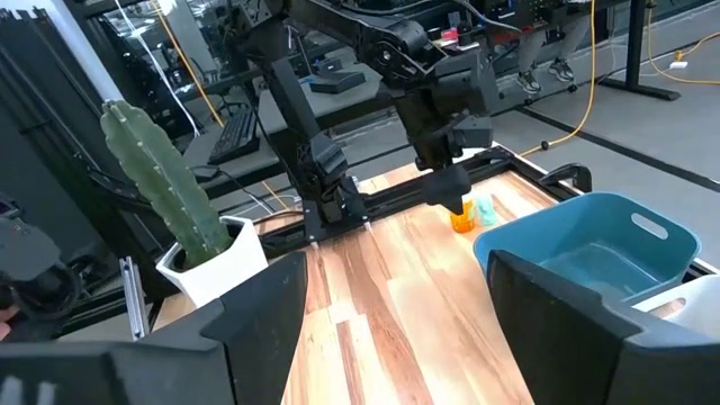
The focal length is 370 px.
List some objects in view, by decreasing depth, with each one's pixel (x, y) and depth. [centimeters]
- black keyboard: [237, 138], 116.2 cm
- white plant pot: [203, 284], 48.7 cm
- blue plastic bin: [613, 245], 47.3 cm
- green cactus: [143, 150], 45.2 cm

